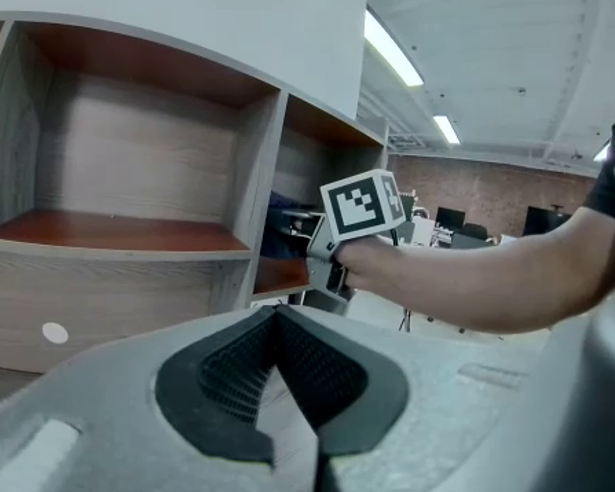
Query: Is the surface at (354, 22) in front of the surface at (196, 173), as seen from the camera?
Result: No.
Query: Is the surface at (379, 188) in front of the surface at (288, 289), as seen from the camera?
Result: Yes.
Query: Is the surface at (274, 133) in front of the surface at (157, 219), as seen from the camera?
Result: Yes.
Query: What depth would a depth sensor at the camera report for the surface at (197, 131)? (in inches)
Result: 10.3 in.
Query: Please compute the straight-line distance between the surface at (196, 173) and the surface at (274, 133). (in inches)
Result: 6.1 in.
Query: How long would a straight line from the surface at (379, 188) to the surface at (354, 22) be? (in inches)
Result: 23.9 in.
